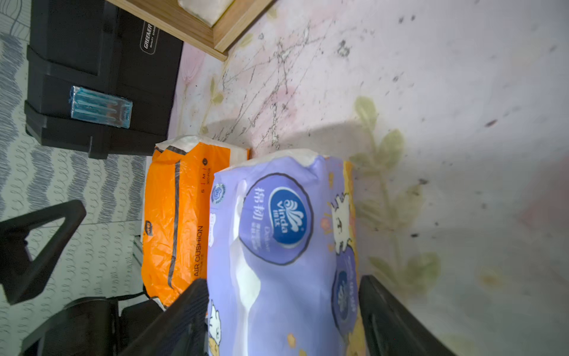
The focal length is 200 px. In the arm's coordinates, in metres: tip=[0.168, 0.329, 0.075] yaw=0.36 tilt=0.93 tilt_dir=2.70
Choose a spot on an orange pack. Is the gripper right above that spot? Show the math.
Orange pack: pixel (188, 158)
Going straight down, the gripper lands at: (283, 287)
Gap right in the picture ≈ -0.109 m
Gap up in the picture ≈ 0.075 m
Picture right, in the arm's axes = (cos(yaw), sin(yaw)) = (cos(0.36), sin(0.36)) = (0.936, 0.352)
Picture up, in the arm's axes = (-sin(yaw), cos(yaw)) = (-0.352, 0.936)
Move = gap right × picture right + gap up × picture up = -0.109 × (0.936, 0.352) + 0.075 × (-0.352, 0.936) = (-0.128, 0.032) m
Target = tip + move = (0.168, 0.329) + (-0.128, 0.032) = (0.040, 0.361) m
Distance to move = √((-0.128)² + 0.032²) = 0.132 m
Lined up (within 0.02 m)? 0.132 ≥ 0.02, so no
